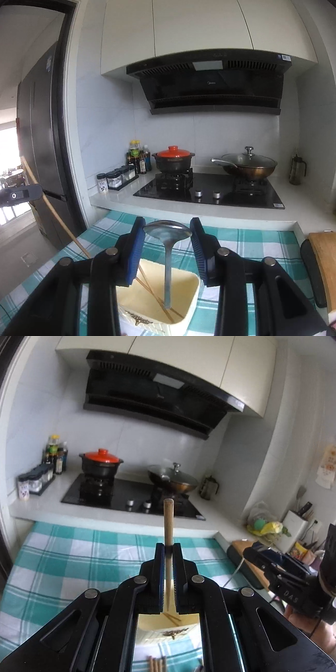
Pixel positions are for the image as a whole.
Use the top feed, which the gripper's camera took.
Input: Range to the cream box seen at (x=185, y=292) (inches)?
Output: About 10.1 in from the camera.
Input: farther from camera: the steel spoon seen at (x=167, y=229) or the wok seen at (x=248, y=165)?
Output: Looks like the wok.
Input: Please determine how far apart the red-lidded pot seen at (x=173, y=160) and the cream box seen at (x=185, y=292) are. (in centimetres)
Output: Looks like 66.2 cm.
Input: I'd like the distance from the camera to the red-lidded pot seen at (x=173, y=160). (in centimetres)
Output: The depth is 84.7 cm.
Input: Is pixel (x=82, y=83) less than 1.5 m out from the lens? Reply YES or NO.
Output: YES
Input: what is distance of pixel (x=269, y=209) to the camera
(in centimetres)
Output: The camera is 56.7 cm from pixel (x=269, y=209).
